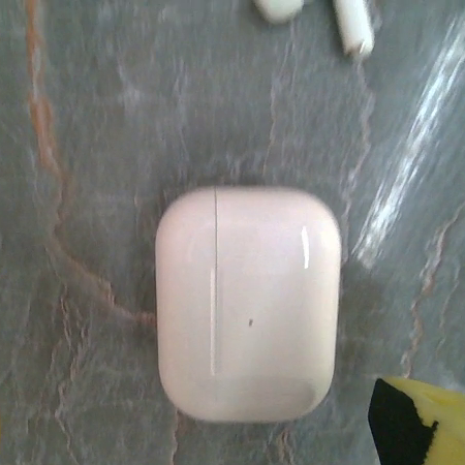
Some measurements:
The physical width of the white charging case comes out to 1.7 in.
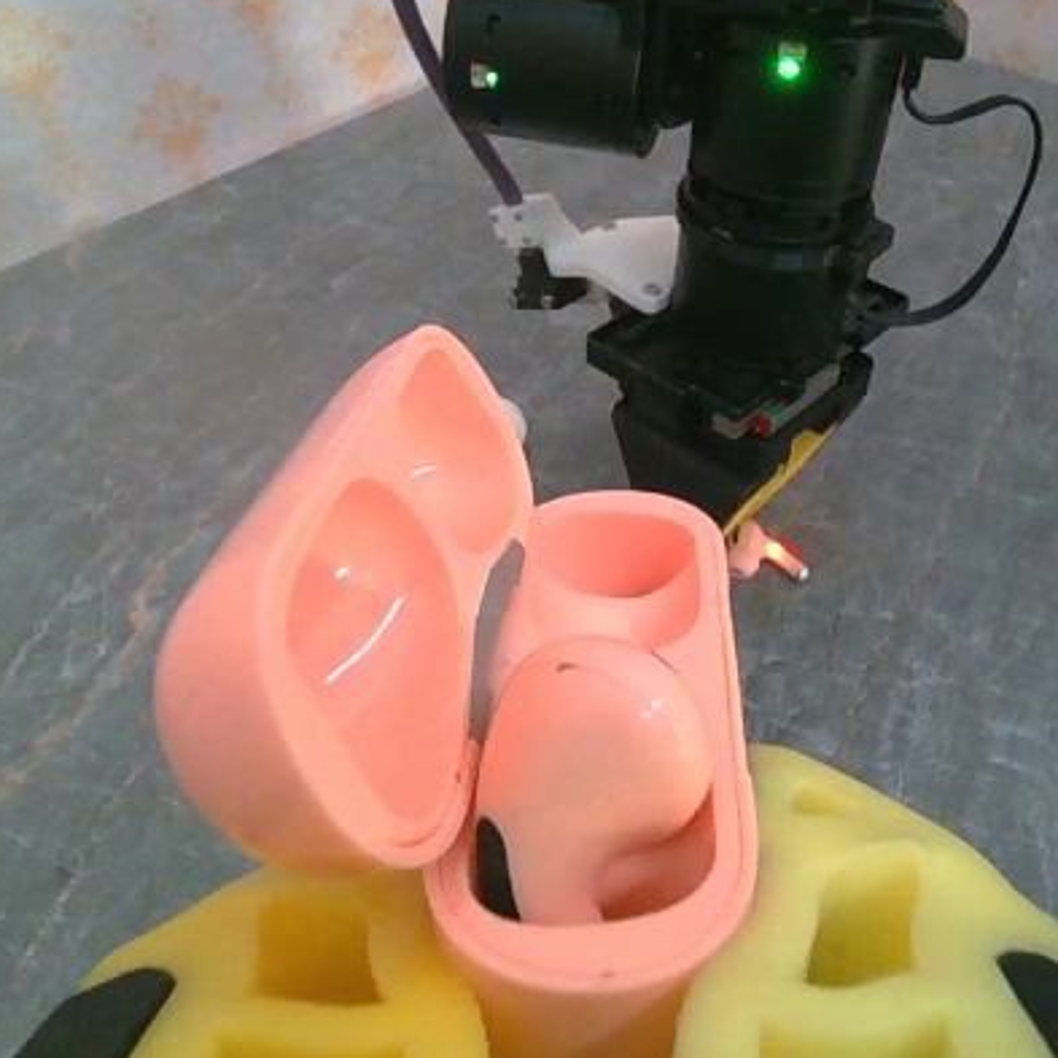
The physical width of the earbud comes out to 0.6 in.
